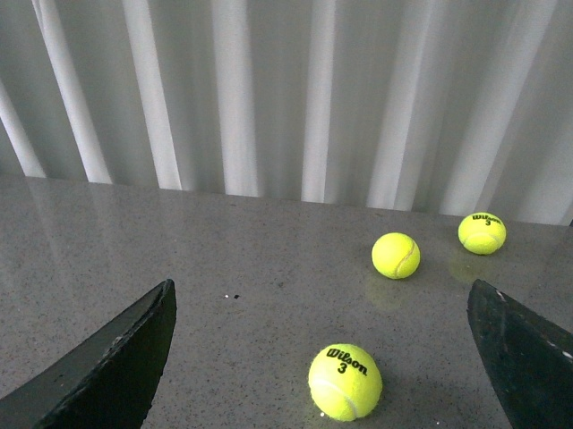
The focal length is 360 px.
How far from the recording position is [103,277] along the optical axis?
20.24 inches

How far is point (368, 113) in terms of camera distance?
2.039ft

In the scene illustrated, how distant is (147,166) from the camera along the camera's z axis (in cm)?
75.6

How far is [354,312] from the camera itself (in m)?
0.47

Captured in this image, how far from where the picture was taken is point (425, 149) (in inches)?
24.92

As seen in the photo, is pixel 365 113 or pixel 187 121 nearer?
pixel 365 113

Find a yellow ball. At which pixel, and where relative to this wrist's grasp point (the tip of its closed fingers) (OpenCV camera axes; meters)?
[344,382], offset (0.043, 0.124, 0.217)

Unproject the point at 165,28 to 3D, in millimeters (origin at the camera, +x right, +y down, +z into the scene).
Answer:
(-199, -316, 583)

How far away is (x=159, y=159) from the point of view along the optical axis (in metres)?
0.73

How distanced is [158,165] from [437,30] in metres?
0.56

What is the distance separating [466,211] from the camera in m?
0.68

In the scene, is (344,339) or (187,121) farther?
(187,121)

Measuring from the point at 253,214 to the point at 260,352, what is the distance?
0.31 meters

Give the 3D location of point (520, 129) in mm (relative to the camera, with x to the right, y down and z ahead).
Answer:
(396, -153, 598)

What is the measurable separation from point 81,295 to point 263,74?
0.44m

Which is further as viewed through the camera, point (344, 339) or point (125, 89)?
point (125, 89)

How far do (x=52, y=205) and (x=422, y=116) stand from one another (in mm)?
706

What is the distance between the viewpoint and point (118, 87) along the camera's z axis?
0.67 meters
